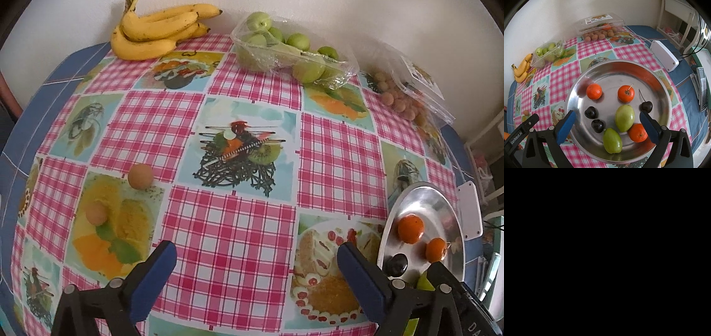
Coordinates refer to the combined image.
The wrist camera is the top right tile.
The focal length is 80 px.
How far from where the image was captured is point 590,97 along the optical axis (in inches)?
6.70

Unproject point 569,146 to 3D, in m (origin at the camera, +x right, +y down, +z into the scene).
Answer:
(-0.097, 0.148, 0.146)

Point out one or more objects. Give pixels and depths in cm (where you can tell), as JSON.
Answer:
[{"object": "cable", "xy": [664, 55]}, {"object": "round metal plate", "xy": [652, 86], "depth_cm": 17.1}, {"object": "phone", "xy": [703, 88]}]

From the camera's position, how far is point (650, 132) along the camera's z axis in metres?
0.07

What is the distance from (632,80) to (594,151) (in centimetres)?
18.7

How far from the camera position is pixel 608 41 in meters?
0.27

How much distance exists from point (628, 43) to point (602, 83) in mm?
187

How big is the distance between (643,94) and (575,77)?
194 millimetres

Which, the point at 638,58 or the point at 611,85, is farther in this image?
the point at 638,58

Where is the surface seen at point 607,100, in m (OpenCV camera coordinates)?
(0.001, 0.028, 0.185)

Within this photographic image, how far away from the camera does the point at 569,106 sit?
160 mm

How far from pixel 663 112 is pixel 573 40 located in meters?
0.46

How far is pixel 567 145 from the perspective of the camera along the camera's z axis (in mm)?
146

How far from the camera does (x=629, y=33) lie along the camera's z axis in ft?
0.92

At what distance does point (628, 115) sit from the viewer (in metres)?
0.13

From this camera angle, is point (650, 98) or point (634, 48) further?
point (634, 48)

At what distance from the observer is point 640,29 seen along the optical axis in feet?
1.01

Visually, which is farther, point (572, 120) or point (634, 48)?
point (634, 48)
